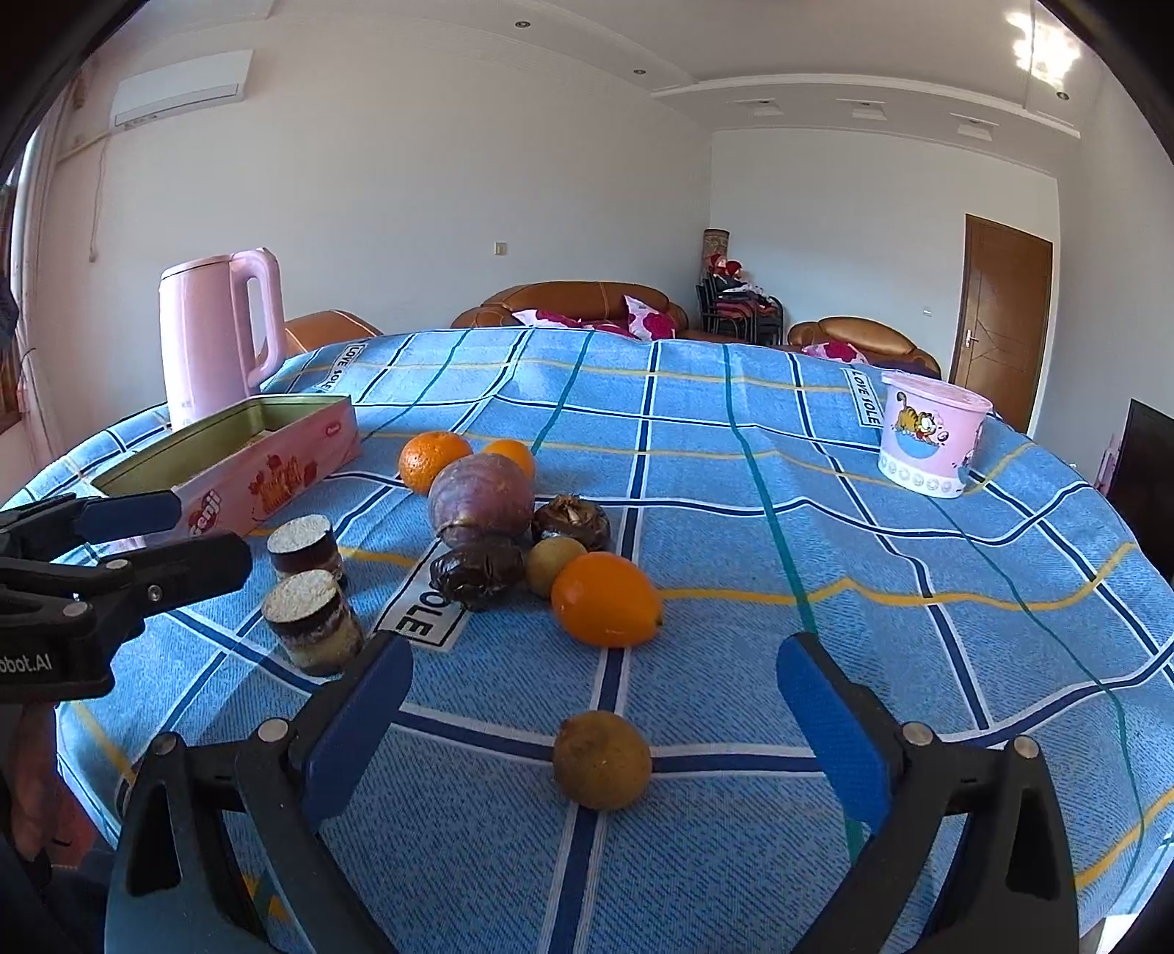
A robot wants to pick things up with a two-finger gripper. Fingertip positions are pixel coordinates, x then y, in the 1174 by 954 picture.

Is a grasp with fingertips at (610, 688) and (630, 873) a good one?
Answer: Yes

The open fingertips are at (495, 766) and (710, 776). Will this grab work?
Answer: Yes

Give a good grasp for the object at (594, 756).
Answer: [[518, 765], [688, 775]]

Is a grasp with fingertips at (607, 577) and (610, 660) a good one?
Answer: Yes

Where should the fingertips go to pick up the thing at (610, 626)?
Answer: [[529, 668], [647, 569]]

